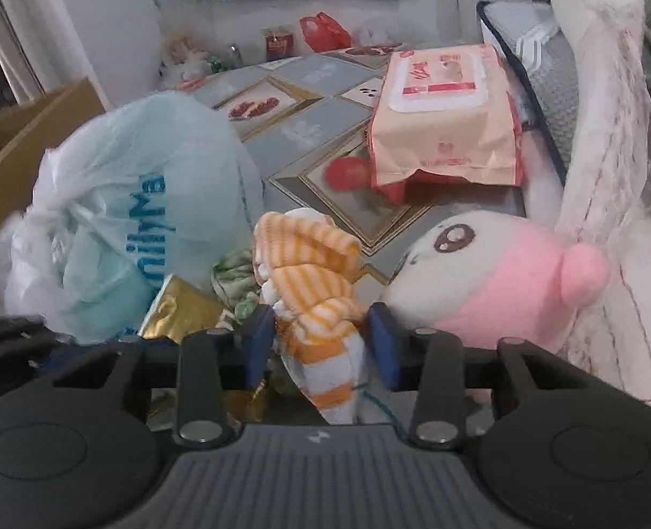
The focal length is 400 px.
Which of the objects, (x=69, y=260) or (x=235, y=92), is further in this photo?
(x=235, y=92)

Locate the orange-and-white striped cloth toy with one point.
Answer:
(313, 290)

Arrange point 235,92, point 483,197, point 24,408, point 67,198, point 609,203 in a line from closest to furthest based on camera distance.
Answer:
point 24,408 < point 609,203 < point 67,198 < point 483,197 < point 235,92

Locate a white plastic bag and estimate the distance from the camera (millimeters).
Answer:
[136, 215], 234 millimeters

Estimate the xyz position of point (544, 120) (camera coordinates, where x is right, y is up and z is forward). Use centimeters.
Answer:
(18.4, 11.5, 28.4)

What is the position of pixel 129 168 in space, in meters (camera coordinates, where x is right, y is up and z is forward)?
(-0.129, 0.060, 0.237)

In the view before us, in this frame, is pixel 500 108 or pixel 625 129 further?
pixel 500 108

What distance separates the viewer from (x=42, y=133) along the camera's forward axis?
1.077ft

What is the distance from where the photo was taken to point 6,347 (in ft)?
0.495

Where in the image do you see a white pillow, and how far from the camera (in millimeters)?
(603, 68), 196 millimeters

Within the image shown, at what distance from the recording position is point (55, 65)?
4.253 ft

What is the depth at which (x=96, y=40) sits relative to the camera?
1.309 m

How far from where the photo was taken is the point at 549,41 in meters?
0.370

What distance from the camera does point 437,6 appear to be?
143.8cm

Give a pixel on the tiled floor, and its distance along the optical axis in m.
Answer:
(308,129), 0.413 m

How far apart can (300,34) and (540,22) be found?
59.61 inches

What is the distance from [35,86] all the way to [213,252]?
5.808 feet

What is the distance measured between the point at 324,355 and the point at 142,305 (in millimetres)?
144

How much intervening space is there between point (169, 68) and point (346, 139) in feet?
5.694

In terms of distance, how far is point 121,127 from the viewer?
23.6 centimetres

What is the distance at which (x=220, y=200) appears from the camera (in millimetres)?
261

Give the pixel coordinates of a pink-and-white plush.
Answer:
(490, 277)
